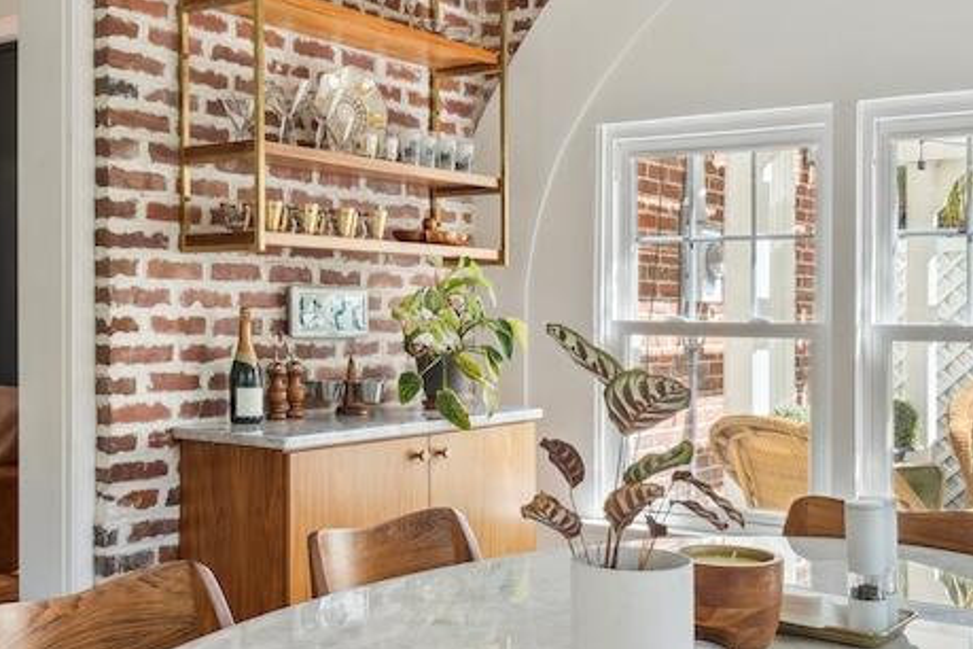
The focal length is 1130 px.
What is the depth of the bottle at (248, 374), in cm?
302.0
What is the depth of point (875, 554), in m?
1.776
